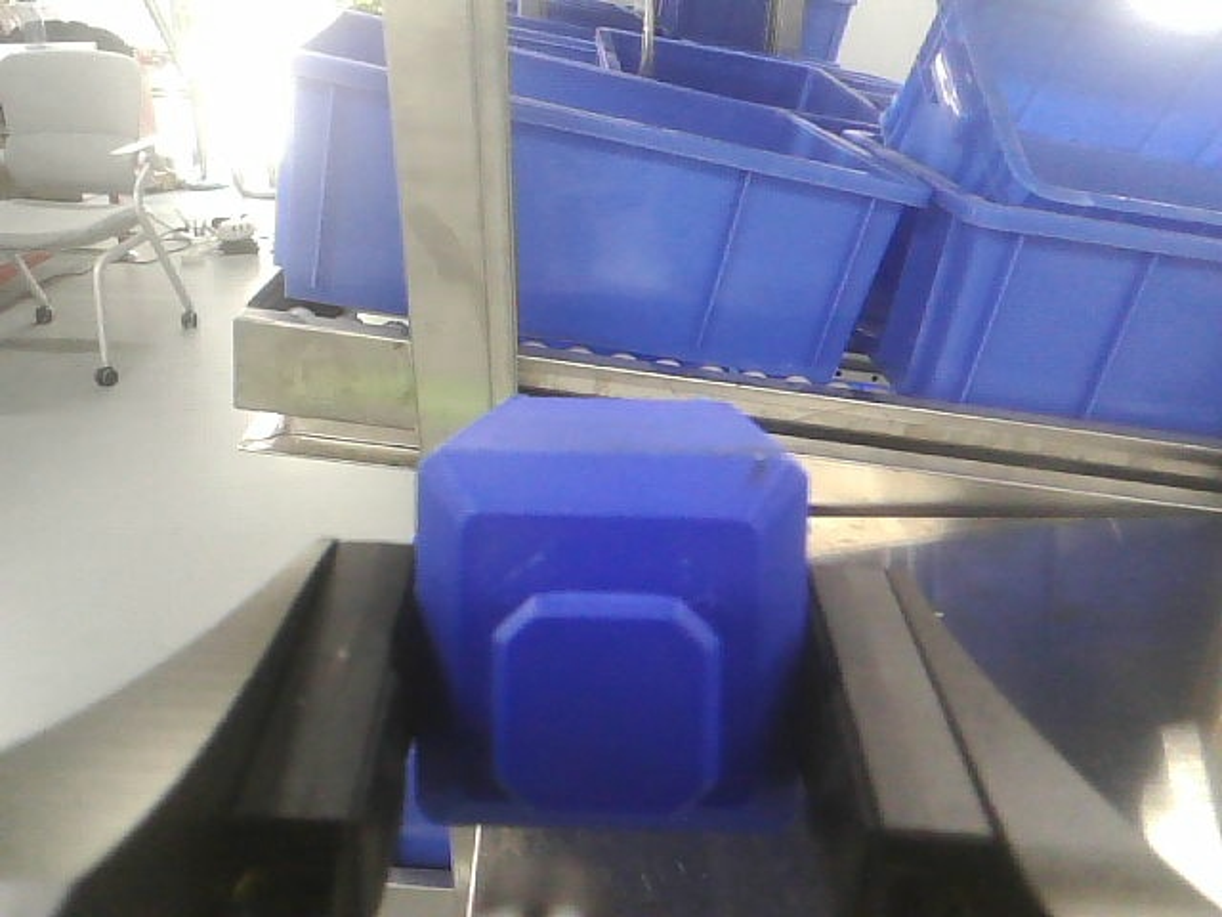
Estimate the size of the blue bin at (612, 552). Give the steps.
Physical size ≈ 5.0 cm
Edges: (607, 824), (615, 402)
Size in pixels = √((615 - 607)² + (824 - 402)²) = 422 px
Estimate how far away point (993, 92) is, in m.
0.70
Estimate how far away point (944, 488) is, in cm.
65.2
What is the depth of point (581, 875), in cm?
34.0
